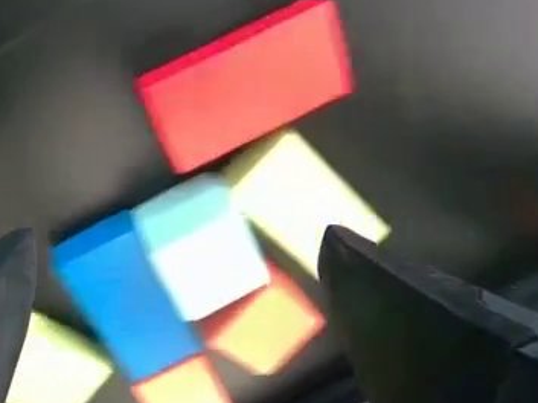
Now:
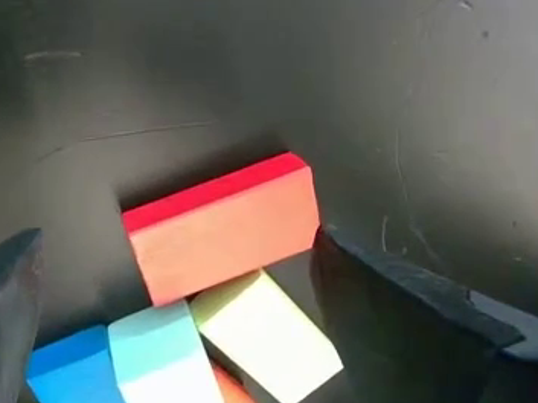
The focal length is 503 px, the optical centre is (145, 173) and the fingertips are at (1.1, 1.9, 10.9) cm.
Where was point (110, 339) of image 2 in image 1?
[136, 220]
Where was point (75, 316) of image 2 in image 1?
[95, 207]
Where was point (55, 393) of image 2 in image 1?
[84, 280]
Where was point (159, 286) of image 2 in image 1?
[182, 151]
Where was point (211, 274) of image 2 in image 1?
[237, 134]
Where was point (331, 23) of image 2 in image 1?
out of view
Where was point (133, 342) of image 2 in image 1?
[161, 217]
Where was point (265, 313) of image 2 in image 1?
[298, 175]
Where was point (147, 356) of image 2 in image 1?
[177, 225]
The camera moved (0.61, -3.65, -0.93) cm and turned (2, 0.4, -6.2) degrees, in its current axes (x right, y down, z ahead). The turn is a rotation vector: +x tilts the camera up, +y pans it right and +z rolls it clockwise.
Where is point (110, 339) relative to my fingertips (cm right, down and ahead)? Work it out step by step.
Match in image 1: (136, 220)
Lens distortion: small
With the camera's turn undone = (136, 220) rotated by (-2, -0.4, 6.2) degrees = (126, 236)
Parallax in y = 236 - 339 = -103 px
Pixels from centre = 236 - 173 = 63 px
Depth = (focal length * move down - pixels from centre * move ahead) / parallax = (503 * (-3.65) - 63 * (-0.93)) / (-103) = (-1835.95 - (-58.59)) / (-103) = -1777.36 / (-103) = 17.3 cm
Right of the camera = (x - centre x) * depth / focal length = (110 - 145) * 17.3 / 503 = -1.2 cm
Down from the camera = (y - centre y) * depth / focal length = (339 - 173) * 17.3 / 503 = 5.7 cm
Offset = (right, down, depth) - fingertips = (-1.2, 5.7, 17.3) - (1.1, 1.9, 10.9) = (-2.3, 3.8, 6.4) cm
Between the fingers? no
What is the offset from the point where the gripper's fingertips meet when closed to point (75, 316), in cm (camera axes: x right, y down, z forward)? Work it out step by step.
Match in image 1: (95, 207)
Lens distortion: small
With the camera's turn undone = (95, 207) rotated by (-2, -0.4, 6.2) degrees = (87, 219)
Parallax in y = 219 - 316 = -97 px
Pixels from centre = 219 - 173 = 46 px
Depth = (focal length * move down - pixels from centre * move ahead) / parallax = (503 * (-3.65) - 46 * (-0.93)) / (-97) = (-1835.95 - (-42.78)) / (-97) = -1793.17 / (-97) = 18.5 cm
Right of the camera = (x - centre x) * depth / focal length = (75 - 145) * 18.5 / 503 = -2.6 cm
Down from the camera = (y - centre y) * depth / focal length = (316 - 173) * 18.5 / 503 = 5.3 cm
Offset = (right, down, depth) - fingertips = (-2.6, 5.3, 18.5) - (1.1, 1.9, 10.9) = (-3.7, 3.4, 7.6) cm
Between the fingers? no
